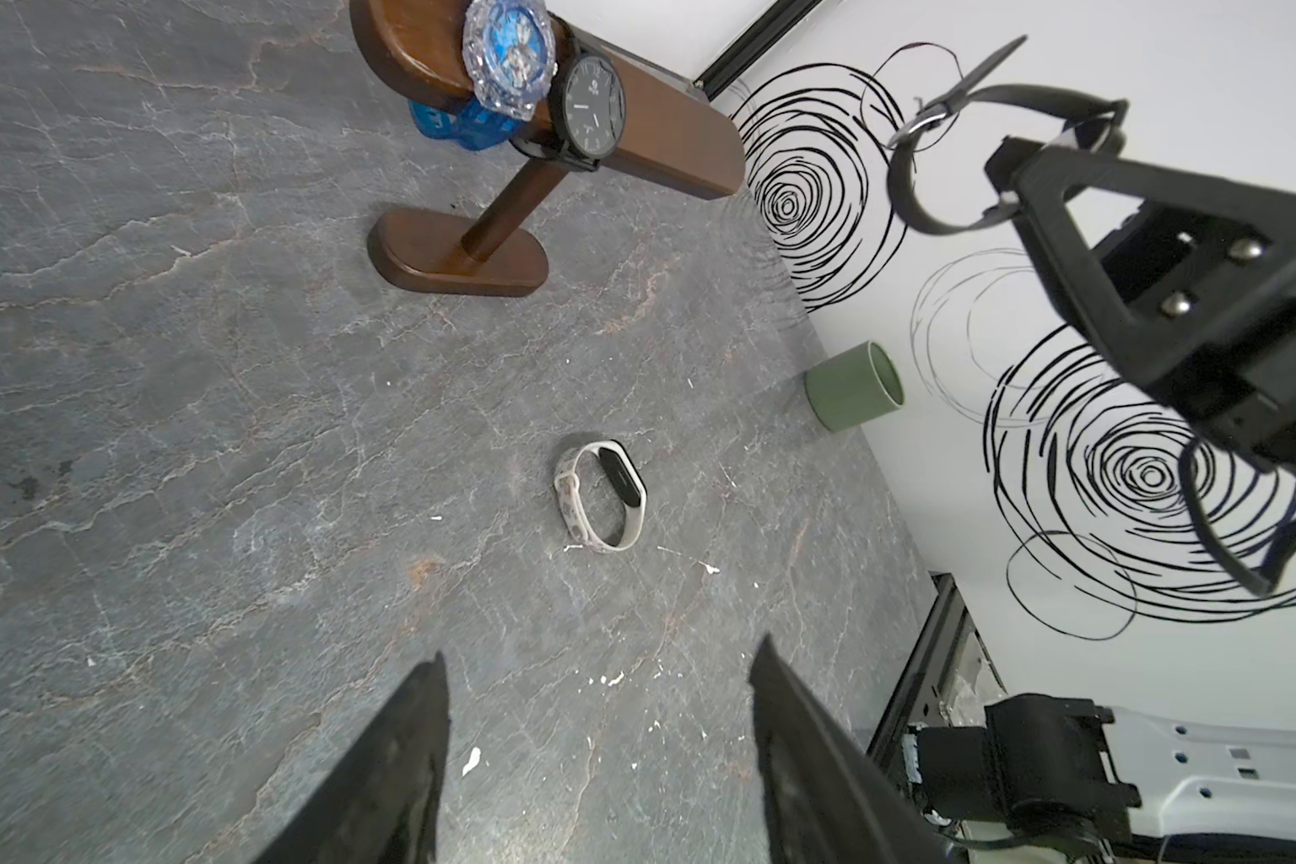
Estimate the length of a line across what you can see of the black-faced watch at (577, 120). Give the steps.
Real size ≈ 4.9 cm
Opposite edges: (557, 162), (608, 57)
Size in pixels = sqrt((608 - 557)^2 + (162 - 57)^2) = 117 px
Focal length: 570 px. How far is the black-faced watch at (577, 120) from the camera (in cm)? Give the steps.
Depth = focal length * real size / size in pixels = 570 * 4.9 / 117 = 23.9 cm
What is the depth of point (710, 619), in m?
0.406
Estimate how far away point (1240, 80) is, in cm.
53.8
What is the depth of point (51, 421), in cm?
20.7
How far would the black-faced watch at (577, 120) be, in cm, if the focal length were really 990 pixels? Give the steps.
Depth = focal length * real size / size in pixels = 990 * 4.9 / 117 = 41.5 cm
